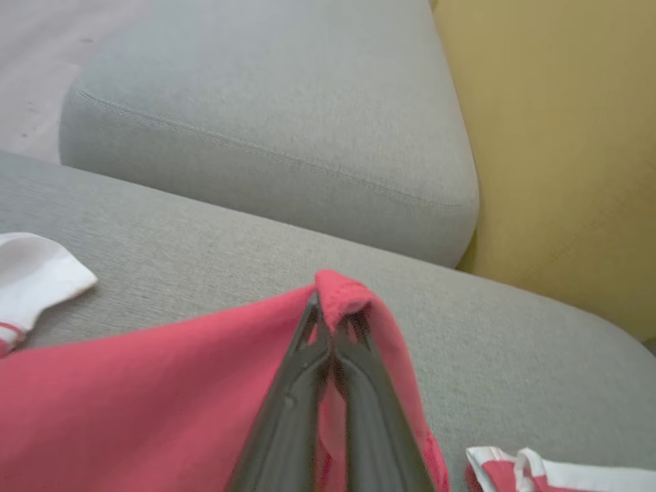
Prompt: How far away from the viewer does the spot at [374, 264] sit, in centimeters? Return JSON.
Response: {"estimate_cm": 27.8}

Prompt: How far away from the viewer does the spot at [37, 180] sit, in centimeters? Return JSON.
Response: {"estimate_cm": 23.6}

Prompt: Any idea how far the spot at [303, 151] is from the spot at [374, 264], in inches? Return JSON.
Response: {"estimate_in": 7.5}

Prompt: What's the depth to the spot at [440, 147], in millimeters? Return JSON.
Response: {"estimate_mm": 476}

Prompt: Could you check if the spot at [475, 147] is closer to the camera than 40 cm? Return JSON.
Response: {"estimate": false}

